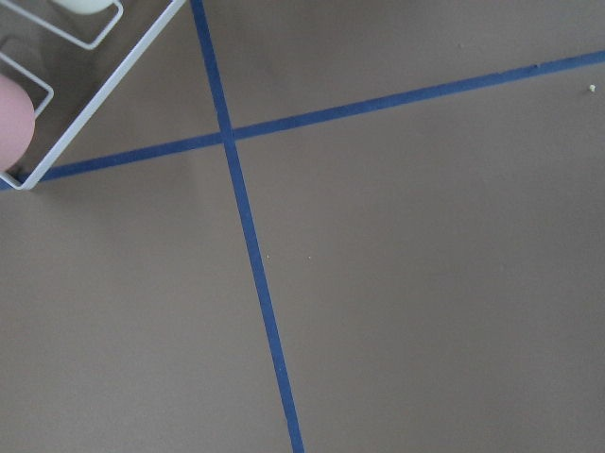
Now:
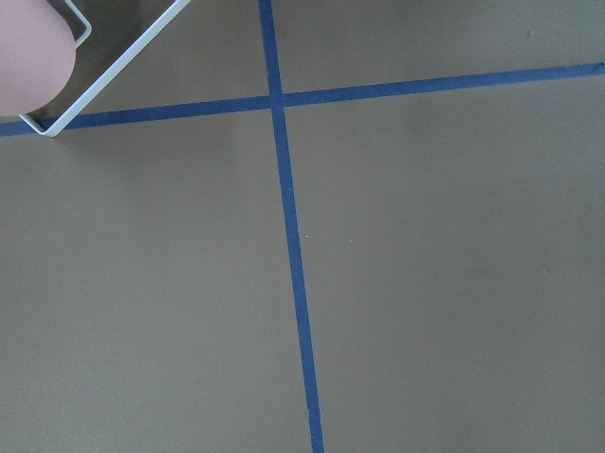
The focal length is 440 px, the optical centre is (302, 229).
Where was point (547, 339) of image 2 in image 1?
[510, 334]
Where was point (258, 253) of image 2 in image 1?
[225, 277]
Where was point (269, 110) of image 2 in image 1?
[222, 145]
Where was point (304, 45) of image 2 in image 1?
[247, 82]
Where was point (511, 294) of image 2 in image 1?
[470, 294]
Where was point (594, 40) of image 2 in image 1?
[524, 44]
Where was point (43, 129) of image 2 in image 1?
[20, 184]
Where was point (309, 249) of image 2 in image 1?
[272, 269]
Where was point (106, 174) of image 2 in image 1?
[80, 218]
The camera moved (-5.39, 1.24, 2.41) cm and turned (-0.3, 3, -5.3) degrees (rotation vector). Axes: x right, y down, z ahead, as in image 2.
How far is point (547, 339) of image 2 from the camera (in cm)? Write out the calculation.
In image 1: (510, 334)
Lens distortion: small
Corrected for the turn = (510, 334) rotated by (0.3, -3, 5.3) degrees = (472, 347)
Parallax in x = 472 - 547 = -75 px
Pixels from centre = 472 - 302 = 170 px
Depth = (focal length × move right - pixels from centre × move ahead) / parallax = (440 × (-5.39) - 170 × 2.41) / (-75) = (-2371.6 - 409.7) / (-75) = -2781.3 / (-75) = 37.1 cm
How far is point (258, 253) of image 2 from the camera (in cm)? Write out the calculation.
In image 1: (225, 277)
Lens distortion: small
Corrected for the turn = (225, 277) rotated by (0.3, -3, 5.3) degrees = (197, 267)
Parallax in x = 197 - 258 = -61 px
Pixels from centre = 197 - 302 = -105 px
Depth = (focal length × move right - pixels from centre × move ahead) / parallax = (440 × (-5.39) - (-105) × 2.41) / (-61) = (-2371.6 - (-253.05)) / (-61) = -2118.55 / (-61) = 34.7 cm
